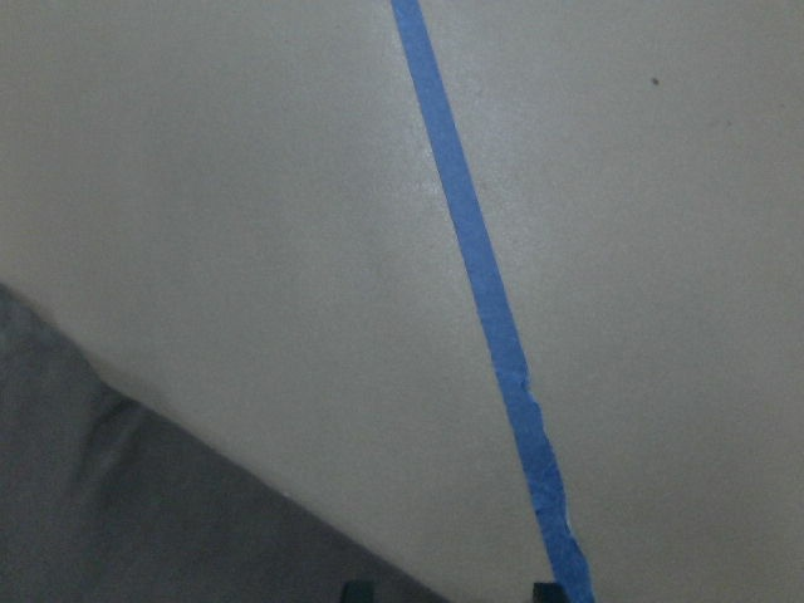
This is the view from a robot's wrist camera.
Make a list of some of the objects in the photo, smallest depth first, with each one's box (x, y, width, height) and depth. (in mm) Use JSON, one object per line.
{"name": "blue tape strip", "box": [392, 0, 202, 603], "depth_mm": 172}
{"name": "dark gray cloth", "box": [0, 288, 445, 315], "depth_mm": 180}

